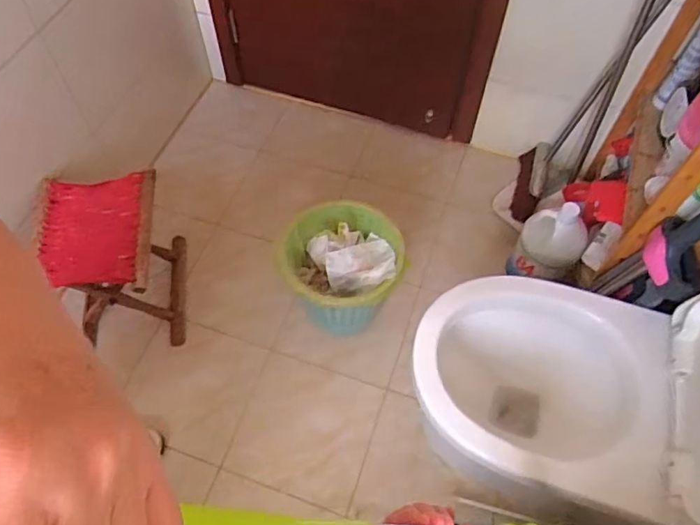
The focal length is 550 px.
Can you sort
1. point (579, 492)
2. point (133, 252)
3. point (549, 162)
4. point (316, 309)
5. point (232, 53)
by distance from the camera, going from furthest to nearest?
point (232, 53), point (549, 162), point (316, 309), point (133, 252), point (579, 492)

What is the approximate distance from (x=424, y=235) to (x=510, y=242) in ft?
0.783

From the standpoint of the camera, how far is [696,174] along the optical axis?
894 mm

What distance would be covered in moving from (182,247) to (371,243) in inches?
20.39

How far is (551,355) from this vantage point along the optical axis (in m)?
1.023

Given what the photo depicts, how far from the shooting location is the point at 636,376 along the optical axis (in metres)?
0.918

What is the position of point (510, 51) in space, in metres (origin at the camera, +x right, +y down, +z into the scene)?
(0.440, -0.579, 1.511)

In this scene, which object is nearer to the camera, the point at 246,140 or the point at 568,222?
the point at 568,222

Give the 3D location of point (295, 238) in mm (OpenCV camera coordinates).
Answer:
(-128, -56, 1286)

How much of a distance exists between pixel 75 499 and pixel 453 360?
988mm

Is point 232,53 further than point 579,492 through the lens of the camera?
Yes

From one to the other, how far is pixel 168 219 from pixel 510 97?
1.049 meters

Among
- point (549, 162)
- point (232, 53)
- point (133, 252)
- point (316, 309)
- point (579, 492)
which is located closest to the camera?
point (579, 492)

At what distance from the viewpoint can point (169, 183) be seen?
1.717 meters

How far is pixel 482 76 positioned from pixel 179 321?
1095 millimetres

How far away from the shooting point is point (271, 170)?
1.717m

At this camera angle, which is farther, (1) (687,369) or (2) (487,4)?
(2) (487,4)

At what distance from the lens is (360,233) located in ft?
4.325

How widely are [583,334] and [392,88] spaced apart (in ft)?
3.460

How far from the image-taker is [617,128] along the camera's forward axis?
150.1cm

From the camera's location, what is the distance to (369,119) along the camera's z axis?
176.3 cm

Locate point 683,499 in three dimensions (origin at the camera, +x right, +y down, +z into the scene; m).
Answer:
(0.474, 0.337, 0.786)

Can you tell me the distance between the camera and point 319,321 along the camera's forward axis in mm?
1422
